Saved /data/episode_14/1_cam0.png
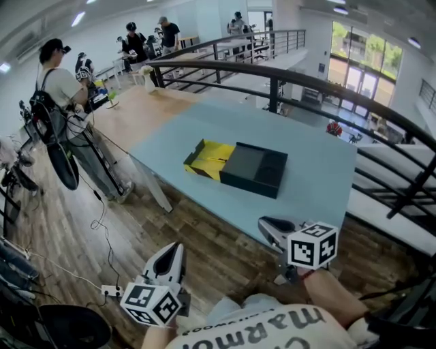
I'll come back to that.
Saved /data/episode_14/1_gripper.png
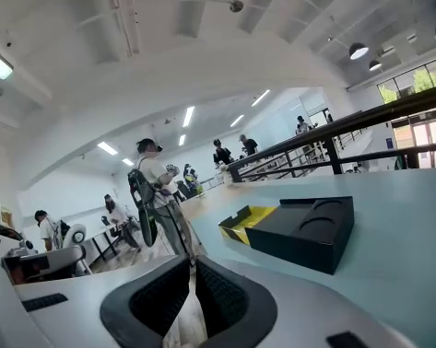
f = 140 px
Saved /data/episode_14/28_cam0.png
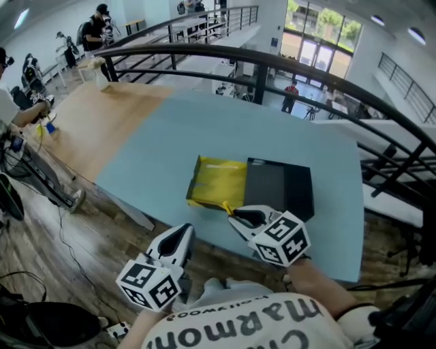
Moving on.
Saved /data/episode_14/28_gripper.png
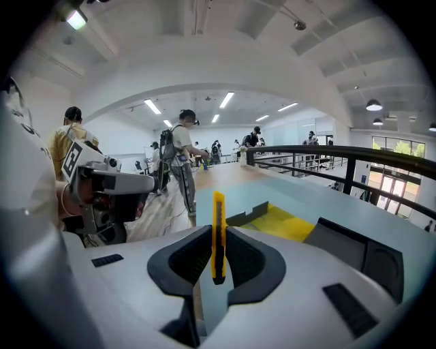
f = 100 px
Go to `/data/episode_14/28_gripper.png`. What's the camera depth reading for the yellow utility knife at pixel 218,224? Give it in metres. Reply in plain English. The yellow utility knife at pixel 218,224 has a depth from the camera of 0.10 meters.
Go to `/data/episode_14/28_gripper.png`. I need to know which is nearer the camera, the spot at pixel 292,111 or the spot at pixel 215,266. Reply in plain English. Between the spot at pixel 215,266 and the spot at pixel 292,111, the nearer to the camera turns out to be the spot at pixel 215,266.
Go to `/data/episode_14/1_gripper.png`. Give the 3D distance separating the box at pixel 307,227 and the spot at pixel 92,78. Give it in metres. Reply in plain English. The 3D distance between the box at pixel 307,227 and the spot at pixel 92,78 comes to 2.77 meters.
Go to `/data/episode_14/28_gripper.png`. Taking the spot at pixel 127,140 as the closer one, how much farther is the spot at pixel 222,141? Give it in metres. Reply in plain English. Behind the spot at pixel 127,140, at a greater camera distance, sits the spot at pixel 222,141, by 1.99 meters.
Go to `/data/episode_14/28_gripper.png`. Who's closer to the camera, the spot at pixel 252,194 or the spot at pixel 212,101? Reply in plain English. Comparing how far the spot at pixel 252,194 and the spot at pixel 212,101 are from the camera, the nearer is the spot at pixel 252,194.
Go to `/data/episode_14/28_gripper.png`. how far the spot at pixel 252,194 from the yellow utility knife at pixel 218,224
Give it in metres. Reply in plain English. The direct distance between the spot at pixel 252,194 and the yellow utility knife at pixel 218,224 works out to 0.49 meters.
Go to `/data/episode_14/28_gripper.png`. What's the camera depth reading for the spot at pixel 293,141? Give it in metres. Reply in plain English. Seen from the camera, the spot at pixel 293,141 lies at a depth of 4.12 meters.
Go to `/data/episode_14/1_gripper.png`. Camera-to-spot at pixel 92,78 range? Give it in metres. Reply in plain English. The depth of the spot at pixel 92,78 is 1.34 meters.
